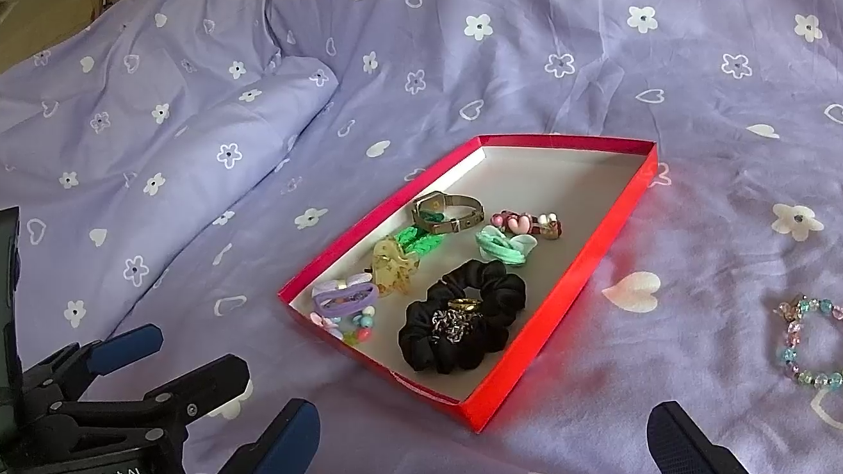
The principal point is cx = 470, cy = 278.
Prompt: Can you work out the 3D position of the black scrunchie relative to the camera? Please use x right, y down, z forward and give the numbers in centimetres.
Response: [1.3, 0.2, 23.2]

